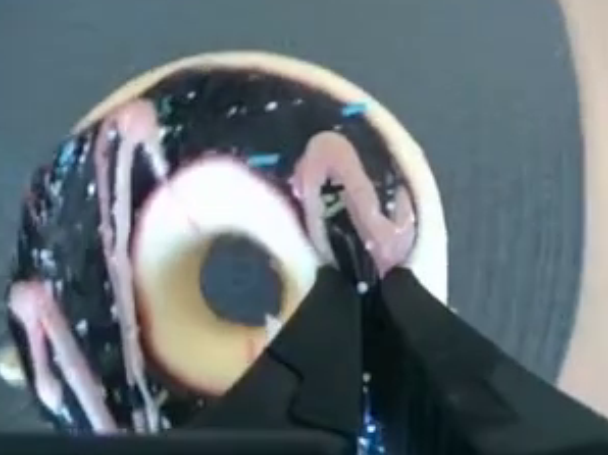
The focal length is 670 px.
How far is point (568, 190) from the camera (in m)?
0.17
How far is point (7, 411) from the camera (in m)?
0.15
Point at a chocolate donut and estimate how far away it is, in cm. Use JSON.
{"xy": [229, 258], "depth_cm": 11.0}
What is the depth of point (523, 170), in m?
0.17
